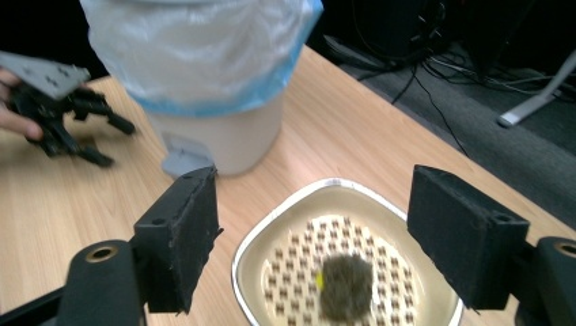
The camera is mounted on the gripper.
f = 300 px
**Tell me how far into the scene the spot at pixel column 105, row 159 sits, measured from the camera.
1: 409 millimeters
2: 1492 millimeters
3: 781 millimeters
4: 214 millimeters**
1

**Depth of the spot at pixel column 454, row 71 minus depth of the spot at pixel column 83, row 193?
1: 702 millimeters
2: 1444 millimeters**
2

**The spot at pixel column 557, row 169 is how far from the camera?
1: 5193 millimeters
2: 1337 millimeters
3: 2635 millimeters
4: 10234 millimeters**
2

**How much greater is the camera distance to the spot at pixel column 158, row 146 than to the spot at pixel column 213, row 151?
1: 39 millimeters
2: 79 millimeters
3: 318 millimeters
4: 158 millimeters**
2

